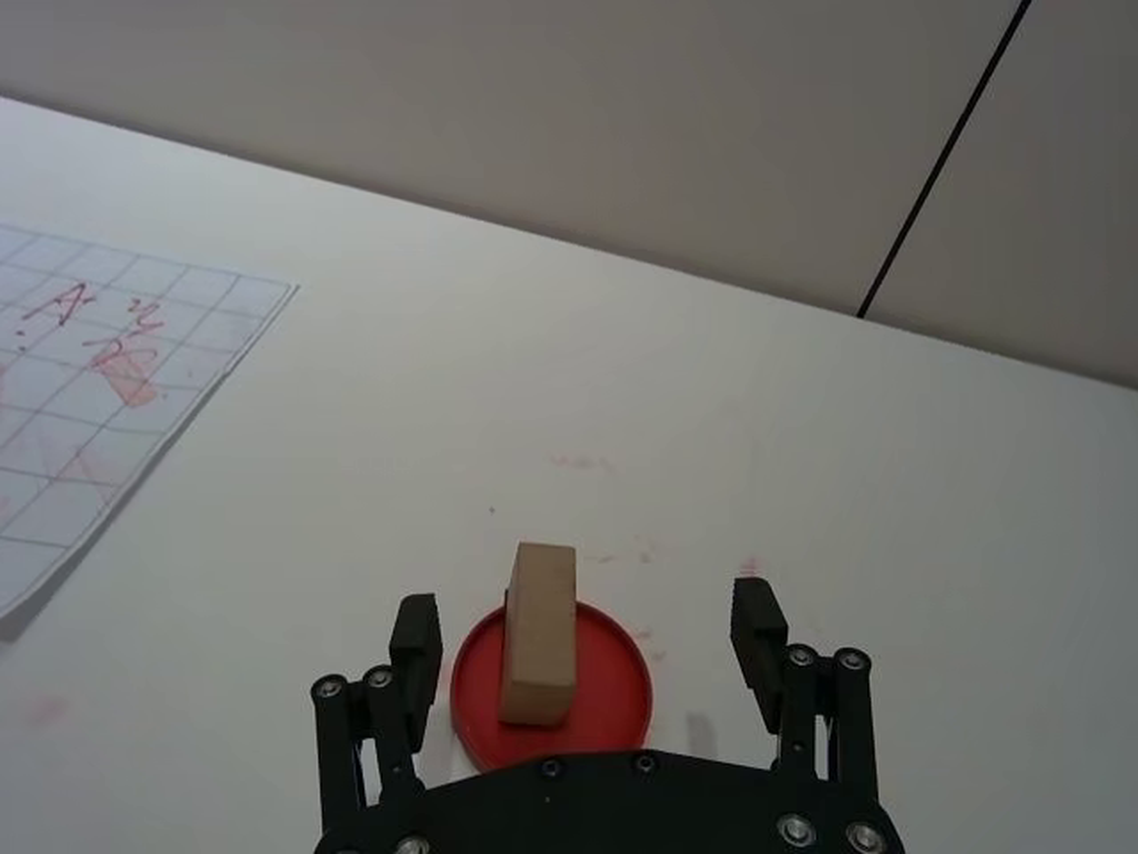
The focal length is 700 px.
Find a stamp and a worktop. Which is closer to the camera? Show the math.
Stamp: pixel (537, 630), depth ≈ 21.1 cm
Worktop: pixel (358, 374), depth ≈ 31.8 cm
Comparison: 21.1 < 31.8
Answer: stamp
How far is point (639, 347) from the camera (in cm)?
36.7
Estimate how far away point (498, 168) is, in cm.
44.0
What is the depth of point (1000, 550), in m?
0.318
